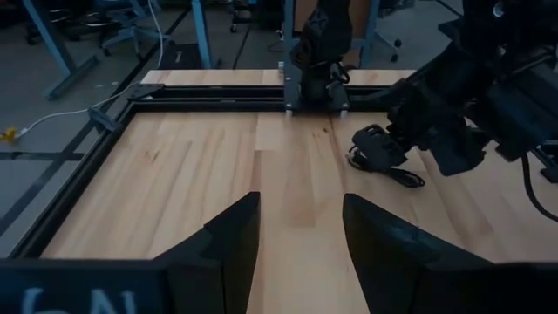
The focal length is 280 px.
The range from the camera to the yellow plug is 190 cm.
